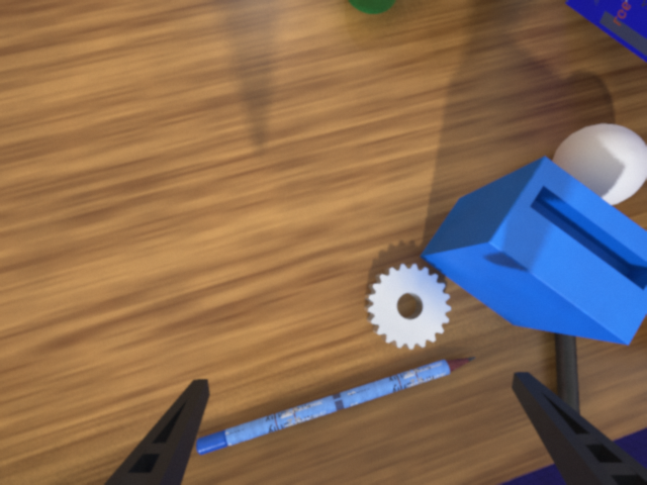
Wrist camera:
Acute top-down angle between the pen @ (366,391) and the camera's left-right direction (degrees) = 16
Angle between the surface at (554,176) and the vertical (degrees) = 90
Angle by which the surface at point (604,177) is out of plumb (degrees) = 47
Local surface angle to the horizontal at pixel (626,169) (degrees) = 21
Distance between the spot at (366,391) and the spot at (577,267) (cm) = 11.2
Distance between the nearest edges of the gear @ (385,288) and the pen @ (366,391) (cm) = 1.1
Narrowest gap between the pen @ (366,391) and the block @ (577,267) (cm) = 2.7
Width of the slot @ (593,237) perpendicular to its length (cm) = 1.0
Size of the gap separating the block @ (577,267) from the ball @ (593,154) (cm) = 2.8
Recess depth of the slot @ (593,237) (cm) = 1.2
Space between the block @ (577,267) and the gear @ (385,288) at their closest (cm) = 0.5
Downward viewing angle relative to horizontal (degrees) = 82
